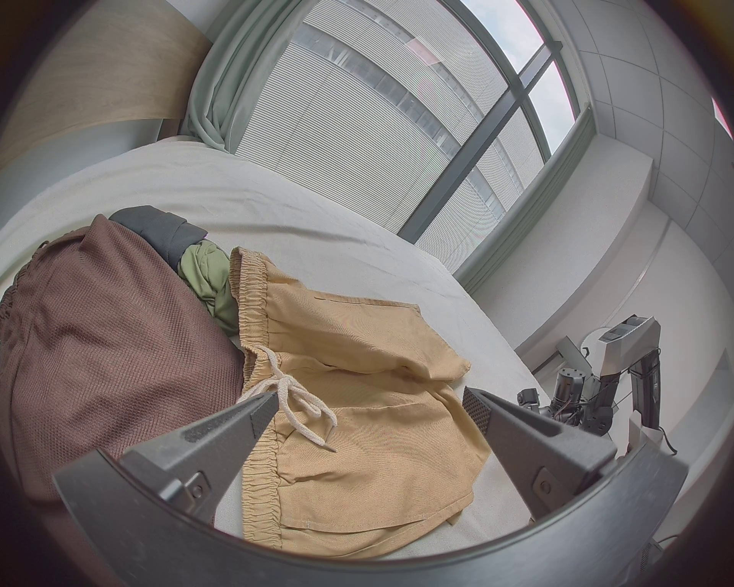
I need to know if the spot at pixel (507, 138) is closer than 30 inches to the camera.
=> No.
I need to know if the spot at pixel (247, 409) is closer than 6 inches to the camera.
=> Yes.
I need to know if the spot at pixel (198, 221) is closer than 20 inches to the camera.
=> Yes.
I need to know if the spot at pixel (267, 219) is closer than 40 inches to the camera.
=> Yes.
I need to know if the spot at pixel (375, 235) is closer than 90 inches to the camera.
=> Yes.
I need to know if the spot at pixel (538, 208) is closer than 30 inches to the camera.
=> No.
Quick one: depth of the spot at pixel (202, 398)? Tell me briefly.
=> I'd say 4.6 inches.
